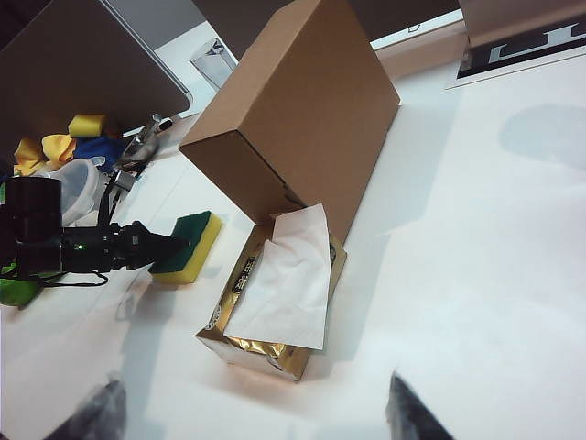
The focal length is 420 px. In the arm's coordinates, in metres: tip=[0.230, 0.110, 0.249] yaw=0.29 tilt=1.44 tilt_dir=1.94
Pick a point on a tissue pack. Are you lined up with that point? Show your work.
Tissue pack: pixel (275, 303)
Where the gripper would land if it went straight down: below the picture
Offset right in the picture ≈ -0.115 m
Offset up in the picture ≈ 0.175 m
Picture right, in the arm's axes = (cos(yaw), sin(yaw)) = (cos(0.29), sin(0.29)) = (0.958, 0.286)
Picture up, in the arm's axes = (-sin(yaw), cos(yaw)) = (-0.286, 0.958)
Move = offset right × picture right + offset up × picture up = -0.115 × (0.958, 0.286) + 0.175 × (-0.286, 0.958) = (-0.160, 0.135) m
New position = tip + move = (0.230, 0.110) + (-0.160, 0.135) = (0.070, 0.245) m
Length of the move = √((-0.160)² + 0.135²) = 0.209 m
Lined up (within 0.02 m)? 0.209 ≥ 0.02, so no
